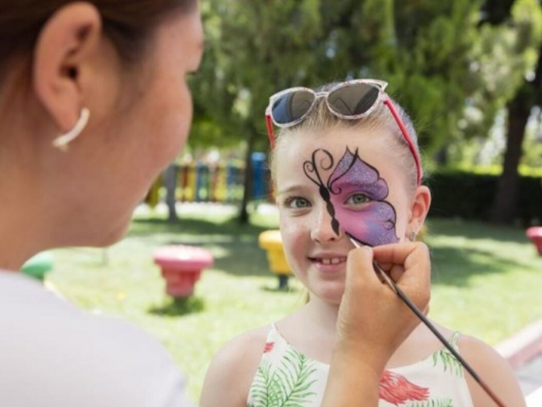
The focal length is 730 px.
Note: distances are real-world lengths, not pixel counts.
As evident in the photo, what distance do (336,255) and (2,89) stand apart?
99 cm

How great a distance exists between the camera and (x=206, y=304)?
6.21 meters

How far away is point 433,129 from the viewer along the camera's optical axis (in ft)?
38.1

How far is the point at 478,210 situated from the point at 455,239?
6334mm

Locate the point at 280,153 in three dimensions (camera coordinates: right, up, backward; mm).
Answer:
(23, 118, -1751)

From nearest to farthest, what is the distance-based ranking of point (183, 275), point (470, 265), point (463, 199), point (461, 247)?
point (183, 275) → point (470, 265) → point (461, 247) → point (463, 199)

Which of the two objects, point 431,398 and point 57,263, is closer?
point 431,398

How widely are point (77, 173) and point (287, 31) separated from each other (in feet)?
36.6

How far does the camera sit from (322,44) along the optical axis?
11.8 m

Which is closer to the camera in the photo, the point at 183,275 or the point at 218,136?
the point at 183,275

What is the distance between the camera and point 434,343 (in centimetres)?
161

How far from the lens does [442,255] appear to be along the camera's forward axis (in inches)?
440

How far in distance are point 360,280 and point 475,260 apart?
398 inches

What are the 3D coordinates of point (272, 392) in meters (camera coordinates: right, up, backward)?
(0.00, -0.41, -1.57)

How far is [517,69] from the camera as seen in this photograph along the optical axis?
12852 mm

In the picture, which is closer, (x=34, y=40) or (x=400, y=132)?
(x=34, y=40)

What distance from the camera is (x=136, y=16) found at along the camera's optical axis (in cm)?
74

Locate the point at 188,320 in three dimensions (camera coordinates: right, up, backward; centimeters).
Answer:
(-63, -89, -561)

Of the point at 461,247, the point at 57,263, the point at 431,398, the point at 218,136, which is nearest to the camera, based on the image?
the point at 431,398

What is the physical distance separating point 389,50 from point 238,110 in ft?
9.76

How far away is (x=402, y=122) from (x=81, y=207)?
42.3 inches

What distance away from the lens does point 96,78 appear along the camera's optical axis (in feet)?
2.39

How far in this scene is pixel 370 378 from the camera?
97 centimetres
